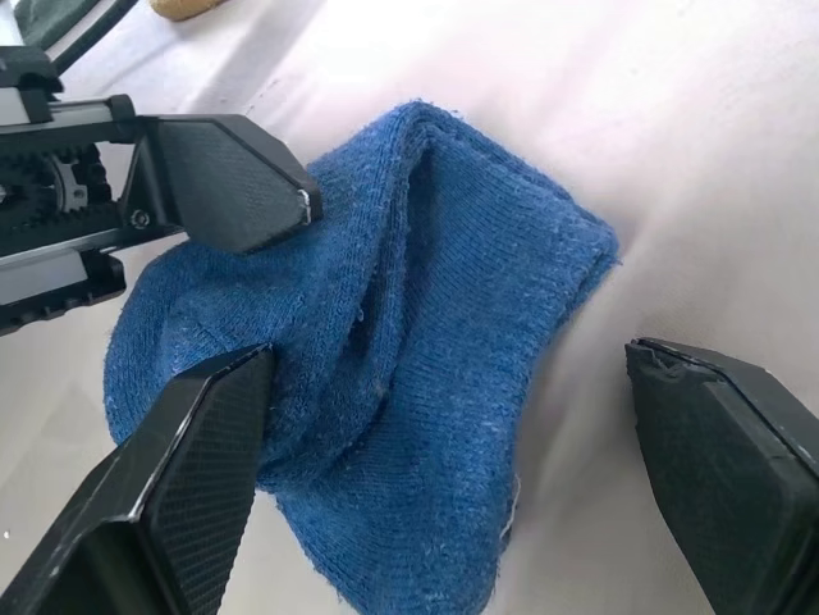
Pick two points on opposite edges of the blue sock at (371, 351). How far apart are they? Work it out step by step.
Actual size ≈ 8.8 cm
Endpoints: (275, 496), (505, 151)
Size in pixels = sqrt((505 - 275)^2 + (496 - 151)^2) = 415 px
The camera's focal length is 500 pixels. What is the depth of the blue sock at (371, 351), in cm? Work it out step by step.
Depth = focal length * actual size / size in pixels = 500 * 8.8 / 415 = 10.6 cm
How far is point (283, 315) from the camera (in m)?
0.104
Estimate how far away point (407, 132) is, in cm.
10.6
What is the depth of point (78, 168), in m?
0.126
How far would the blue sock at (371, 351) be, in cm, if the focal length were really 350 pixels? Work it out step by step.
Depth = focal length * actual size / size in pixels = 350 * 8.8 / 415 = 7.4 cm
